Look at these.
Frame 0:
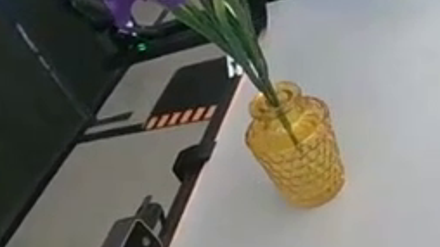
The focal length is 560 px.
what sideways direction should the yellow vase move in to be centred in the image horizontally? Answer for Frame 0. left
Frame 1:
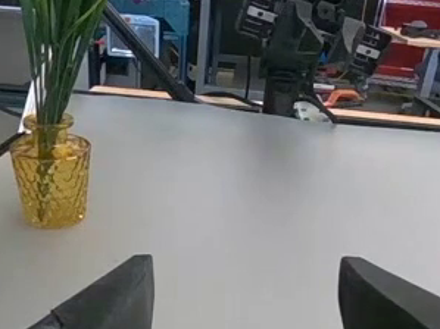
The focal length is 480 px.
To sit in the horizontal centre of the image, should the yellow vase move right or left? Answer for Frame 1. right
